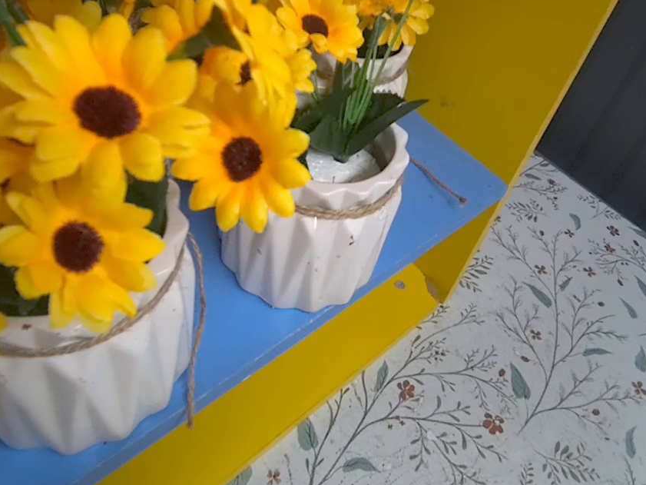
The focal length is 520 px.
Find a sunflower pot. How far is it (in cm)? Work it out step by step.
Location: (305, 264)
Opposite edges: (248, 291), (401, 193)
Size in pixels = √((401 - 248)² + (291 - 193)²) = 182 px
True size ≈ 9.0 cm
Depth = focal length × true size / size in pixels = 520 × 9.0 / 182 = 25.7 cm
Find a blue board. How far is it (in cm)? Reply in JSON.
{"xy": [28, 484], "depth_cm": 19.0}
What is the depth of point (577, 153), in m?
0.742
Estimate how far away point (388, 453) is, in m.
0.382
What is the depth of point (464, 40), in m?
0.374
